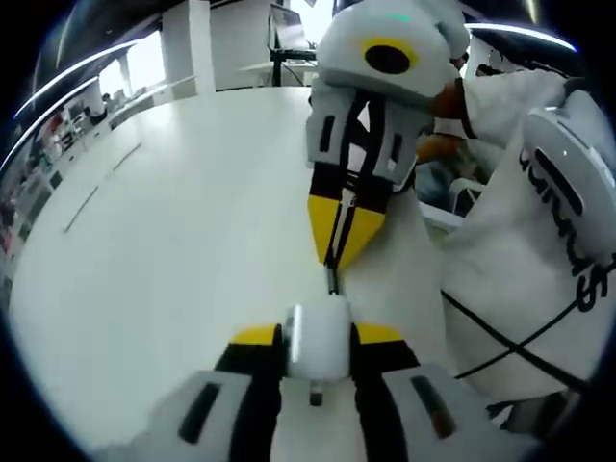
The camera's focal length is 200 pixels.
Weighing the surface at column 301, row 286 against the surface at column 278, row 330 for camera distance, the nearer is the surface at column 278, row 330.
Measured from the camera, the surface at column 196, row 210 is 0.194 m away.
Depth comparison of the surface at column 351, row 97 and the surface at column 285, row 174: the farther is the surface at column 285, row 174.
